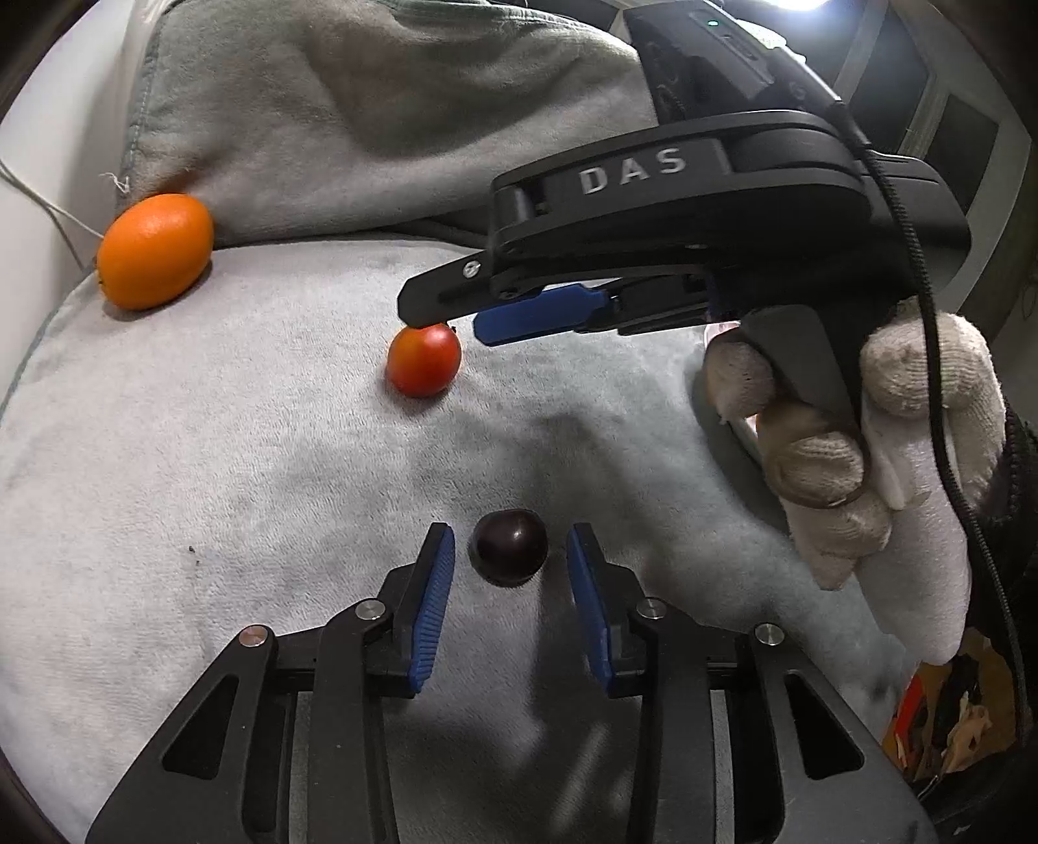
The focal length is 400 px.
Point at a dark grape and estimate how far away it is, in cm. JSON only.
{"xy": [509, 546], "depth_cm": 12.0}
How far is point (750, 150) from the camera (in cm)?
5.0
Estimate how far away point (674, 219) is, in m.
0.06
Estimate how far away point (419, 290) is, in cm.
12.5
